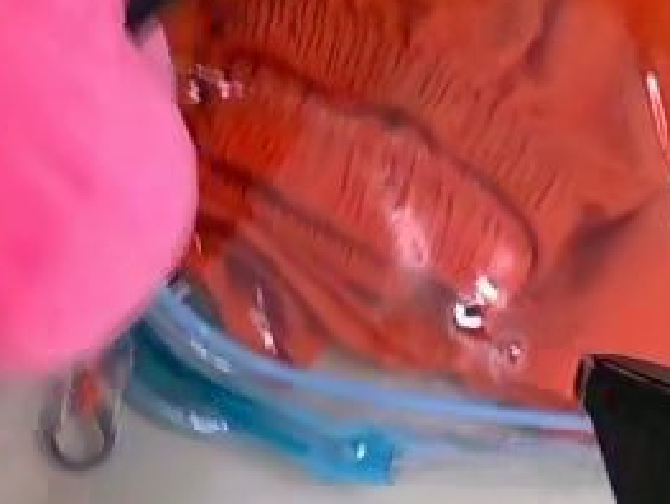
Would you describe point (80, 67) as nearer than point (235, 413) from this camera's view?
Yes

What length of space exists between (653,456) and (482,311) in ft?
0.54

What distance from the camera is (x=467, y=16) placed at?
0.28 meters

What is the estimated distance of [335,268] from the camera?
9.50 inches

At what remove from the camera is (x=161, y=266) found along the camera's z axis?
6.34 inches

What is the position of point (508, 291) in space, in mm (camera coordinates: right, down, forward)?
(43, 10, 261)

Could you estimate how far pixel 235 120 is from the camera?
0.24 meters

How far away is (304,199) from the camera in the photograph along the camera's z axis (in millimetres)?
241

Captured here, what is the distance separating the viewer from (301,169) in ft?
0.79

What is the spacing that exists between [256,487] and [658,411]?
152mm

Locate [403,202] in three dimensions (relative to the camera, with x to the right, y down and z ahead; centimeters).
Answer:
(1.6, -1.2, 25.4)

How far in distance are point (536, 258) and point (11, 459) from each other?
0.14 m

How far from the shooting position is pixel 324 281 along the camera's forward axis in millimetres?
240

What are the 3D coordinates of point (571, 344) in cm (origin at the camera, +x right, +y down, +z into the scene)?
(5.9, 2.4, 26.2)

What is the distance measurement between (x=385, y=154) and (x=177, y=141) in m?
0.10

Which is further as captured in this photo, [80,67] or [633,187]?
[633,187]

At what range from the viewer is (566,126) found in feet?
0.94

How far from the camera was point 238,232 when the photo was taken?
23.3 centimetres

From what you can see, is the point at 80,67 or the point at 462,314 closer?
the point at 80,67

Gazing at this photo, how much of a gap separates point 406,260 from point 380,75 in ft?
0.16

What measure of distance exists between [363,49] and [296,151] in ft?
0.12
